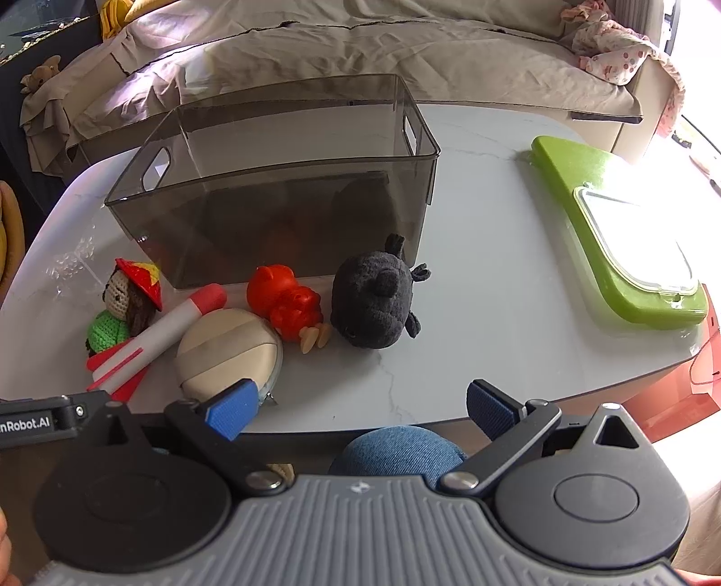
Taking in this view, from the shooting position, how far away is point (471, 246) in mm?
373

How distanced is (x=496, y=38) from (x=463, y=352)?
121.5 cm

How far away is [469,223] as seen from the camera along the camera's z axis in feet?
1.292

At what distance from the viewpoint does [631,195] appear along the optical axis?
0.403m

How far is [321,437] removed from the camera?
10.54 inches

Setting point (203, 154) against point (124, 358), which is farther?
point (203, 154)

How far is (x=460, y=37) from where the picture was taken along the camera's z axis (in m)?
0.834

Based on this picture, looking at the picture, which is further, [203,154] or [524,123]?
[524,123]

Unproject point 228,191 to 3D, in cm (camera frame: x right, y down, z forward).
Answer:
(-11.0, -9.5, 24.8)

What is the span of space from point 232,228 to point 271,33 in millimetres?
1182

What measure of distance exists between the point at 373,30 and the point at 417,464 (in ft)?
4.278

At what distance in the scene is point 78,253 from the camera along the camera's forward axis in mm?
407

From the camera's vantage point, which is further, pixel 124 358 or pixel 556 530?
pixel 124 358

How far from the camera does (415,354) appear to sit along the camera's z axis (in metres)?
0.304

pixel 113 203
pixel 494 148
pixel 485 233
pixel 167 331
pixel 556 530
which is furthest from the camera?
pixel 494 148

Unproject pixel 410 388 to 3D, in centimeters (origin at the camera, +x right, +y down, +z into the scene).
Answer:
(4.2, 7.1, 28.7)

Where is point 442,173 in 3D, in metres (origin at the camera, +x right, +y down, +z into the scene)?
(0.117, -0.195, 0.450)

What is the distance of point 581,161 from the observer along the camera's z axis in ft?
1.453

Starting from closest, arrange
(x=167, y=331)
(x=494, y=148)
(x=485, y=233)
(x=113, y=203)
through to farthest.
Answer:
1. (x=113, y=203)
2. (x=167, y=331)
3. (x=485, y=233)
4. (x=494, y=148)

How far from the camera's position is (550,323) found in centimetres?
31.5

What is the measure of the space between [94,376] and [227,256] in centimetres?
18.9

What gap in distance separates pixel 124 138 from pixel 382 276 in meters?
1.221

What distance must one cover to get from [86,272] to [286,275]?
0.361 m
